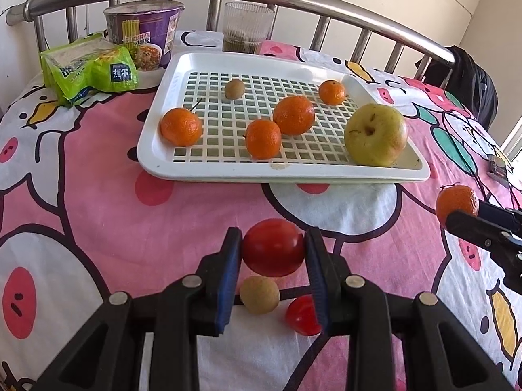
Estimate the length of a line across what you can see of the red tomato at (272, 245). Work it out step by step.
Real size ≈ 2.8 cm
Opposite edges: (272, 218), (272, 277)
Size in the image = 277 - 218 = 59 px
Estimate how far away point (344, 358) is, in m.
0.14
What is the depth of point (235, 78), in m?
0.35
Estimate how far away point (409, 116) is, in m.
0.45
